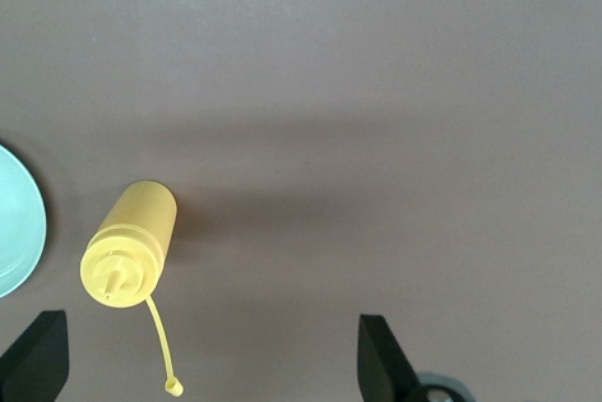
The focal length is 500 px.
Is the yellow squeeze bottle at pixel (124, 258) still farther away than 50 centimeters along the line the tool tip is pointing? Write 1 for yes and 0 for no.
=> 0
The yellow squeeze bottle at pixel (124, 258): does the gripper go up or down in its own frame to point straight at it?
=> down
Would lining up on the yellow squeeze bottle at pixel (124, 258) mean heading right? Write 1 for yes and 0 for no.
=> 0
